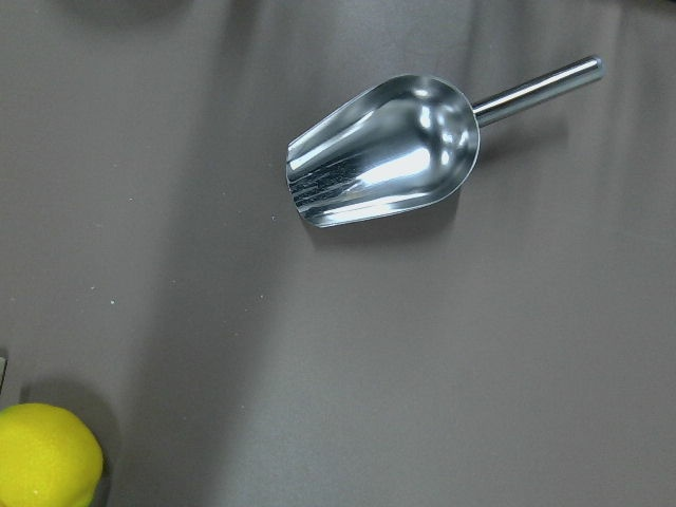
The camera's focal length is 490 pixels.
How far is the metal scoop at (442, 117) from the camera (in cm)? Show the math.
Physical span ≈ 8.1 cm
Opposite edges: (430, 76), (463, 183)
Span in pixels = √((463 - 430)² + (183 - 76)²) = 112 px
Distance from the camera = focal length × physical span / span in pixels = 490 × 8.1 / 112 = 35.4 cm
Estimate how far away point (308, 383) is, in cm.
38.3
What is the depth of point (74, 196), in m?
0.392
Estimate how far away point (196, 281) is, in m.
0.388
